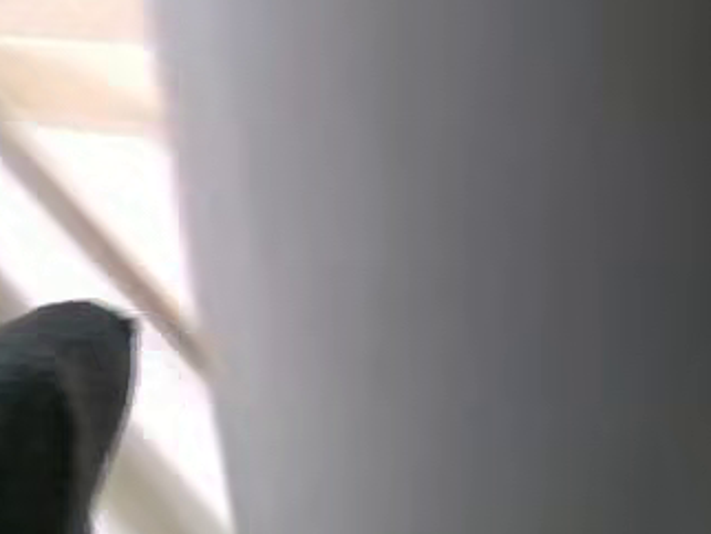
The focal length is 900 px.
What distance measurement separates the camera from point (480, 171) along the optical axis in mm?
67

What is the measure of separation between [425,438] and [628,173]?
2.6 centimetres

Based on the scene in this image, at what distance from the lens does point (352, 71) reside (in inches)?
2.97

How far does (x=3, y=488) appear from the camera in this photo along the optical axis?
0.069 metres

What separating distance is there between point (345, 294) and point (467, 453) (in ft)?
0.065

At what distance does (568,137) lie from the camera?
61 mm

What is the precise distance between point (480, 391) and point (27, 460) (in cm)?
3.6

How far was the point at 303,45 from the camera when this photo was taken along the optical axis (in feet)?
0.278

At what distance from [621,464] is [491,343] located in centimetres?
1.2

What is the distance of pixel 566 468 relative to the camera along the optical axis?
2.45 inches

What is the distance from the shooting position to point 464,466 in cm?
6.8

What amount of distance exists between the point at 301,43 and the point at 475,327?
0.111 feet

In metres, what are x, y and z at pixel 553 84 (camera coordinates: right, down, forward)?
(0.013, -0.012, 0.061)

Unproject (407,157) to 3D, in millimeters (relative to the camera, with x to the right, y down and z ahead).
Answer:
(4, -9, 72)

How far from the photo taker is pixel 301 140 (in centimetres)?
8.8

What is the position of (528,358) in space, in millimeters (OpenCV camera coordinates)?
(12, 7, 66)

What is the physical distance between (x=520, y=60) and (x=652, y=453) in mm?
28

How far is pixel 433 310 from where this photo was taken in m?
0.071
